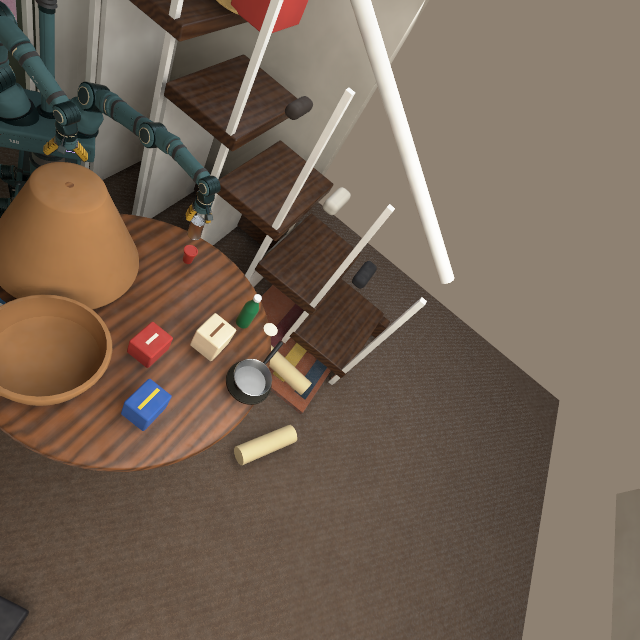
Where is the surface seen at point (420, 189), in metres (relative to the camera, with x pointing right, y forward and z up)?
(0.431, 1.959, 0.560)

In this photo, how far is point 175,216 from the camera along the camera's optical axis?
3.269 metres

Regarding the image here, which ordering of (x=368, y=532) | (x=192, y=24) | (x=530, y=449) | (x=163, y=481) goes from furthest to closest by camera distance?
(x=530, y=449), (x=368, y=532), (x=163, y=481), (x=192, y=24)

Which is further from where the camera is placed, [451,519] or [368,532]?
[451,519]

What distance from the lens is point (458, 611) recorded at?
106.30 inches

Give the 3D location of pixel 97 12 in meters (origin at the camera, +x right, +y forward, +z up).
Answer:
(-1.079, 2.213, 1.491)

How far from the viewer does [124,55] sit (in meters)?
2.513

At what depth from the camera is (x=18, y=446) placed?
2.154 m

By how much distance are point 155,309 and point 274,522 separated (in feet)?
4.421

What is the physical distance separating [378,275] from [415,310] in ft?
5.144

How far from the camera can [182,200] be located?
3.375 meters

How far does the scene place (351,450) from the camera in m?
2.933

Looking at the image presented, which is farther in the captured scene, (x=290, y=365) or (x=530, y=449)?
(x=530, y=449)

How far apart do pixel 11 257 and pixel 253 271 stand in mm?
1354

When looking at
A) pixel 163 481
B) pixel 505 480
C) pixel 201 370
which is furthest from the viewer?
pixel 505 480

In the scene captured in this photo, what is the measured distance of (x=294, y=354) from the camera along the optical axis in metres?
3.055

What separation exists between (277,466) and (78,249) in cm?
162.9

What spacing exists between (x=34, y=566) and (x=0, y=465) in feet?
1.559

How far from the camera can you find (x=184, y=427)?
5.797ft

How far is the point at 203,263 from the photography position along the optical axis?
7.231 ft

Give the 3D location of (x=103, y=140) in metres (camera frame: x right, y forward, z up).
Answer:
(-1.358, 2.863, 1.126)

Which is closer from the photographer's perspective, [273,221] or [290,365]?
[273,221]

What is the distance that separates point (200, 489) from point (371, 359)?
1540mm
